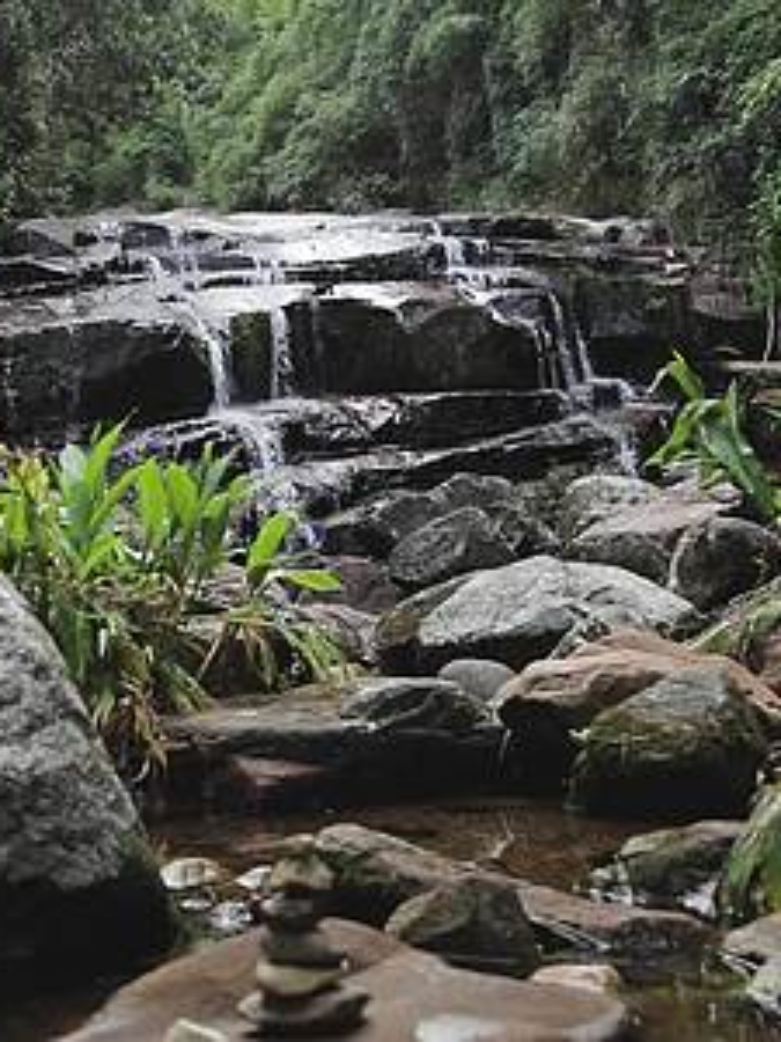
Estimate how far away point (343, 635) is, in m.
7.148
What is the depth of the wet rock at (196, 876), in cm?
424.8
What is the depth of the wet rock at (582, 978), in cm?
325.6
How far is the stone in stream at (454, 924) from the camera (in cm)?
343.2
